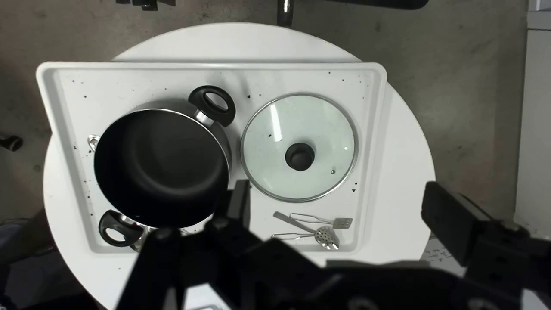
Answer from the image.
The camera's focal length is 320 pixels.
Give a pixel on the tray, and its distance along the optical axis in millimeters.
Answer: (215, 66), 590 mm
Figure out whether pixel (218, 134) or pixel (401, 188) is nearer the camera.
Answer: pixel (218, 134)
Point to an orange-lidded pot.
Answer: not in frame
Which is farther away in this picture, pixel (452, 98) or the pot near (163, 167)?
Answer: pixel (452, 98)
